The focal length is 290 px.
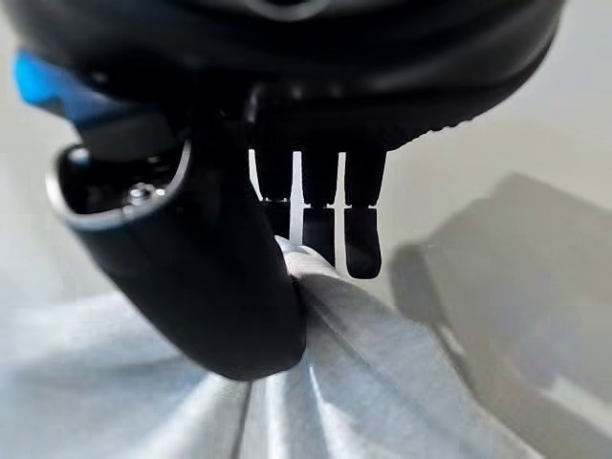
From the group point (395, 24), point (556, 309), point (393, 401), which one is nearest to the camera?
point (395, 24)

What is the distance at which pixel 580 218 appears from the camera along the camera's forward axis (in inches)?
4.73

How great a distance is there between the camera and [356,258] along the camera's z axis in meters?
0.133

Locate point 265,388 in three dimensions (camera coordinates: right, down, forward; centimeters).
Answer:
(-1.2, 4.5, 8.6)

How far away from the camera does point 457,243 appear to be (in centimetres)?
13.5

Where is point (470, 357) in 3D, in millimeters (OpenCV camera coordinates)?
(69, 49, 121)

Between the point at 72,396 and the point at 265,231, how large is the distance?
0.391 ft

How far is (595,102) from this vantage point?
129 millimetres

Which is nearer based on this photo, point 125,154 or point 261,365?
point 125,154

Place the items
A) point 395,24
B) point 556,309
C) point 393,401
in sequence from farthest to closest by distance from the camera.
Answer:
1. point 556,309
2. point 393,401
3. point 395,24

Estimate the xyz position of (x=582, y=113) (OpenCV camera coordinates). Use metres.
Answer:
(0.126, -0.057, 0.130)

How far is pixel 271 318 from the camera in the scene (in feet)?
0.230

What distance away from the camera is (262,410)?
0.085 meters

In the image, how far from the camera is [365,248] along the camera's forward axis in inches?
5.09

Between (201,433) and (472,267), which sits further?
(472,267)

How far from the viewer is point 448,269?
13.3 cm

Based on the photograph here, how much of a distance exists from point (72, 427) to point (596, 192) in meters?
0.232

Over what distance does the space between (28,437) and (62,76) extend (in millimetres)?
146

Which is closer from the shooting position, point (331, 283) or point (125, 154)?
point (125, 154)

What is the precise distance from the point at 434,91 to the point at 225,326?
6.7 cm

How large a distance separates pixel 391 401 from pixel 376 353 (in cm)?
1.2

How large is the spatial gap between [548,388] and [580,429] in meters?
0.016

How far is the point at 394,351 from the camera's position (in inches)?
3.13
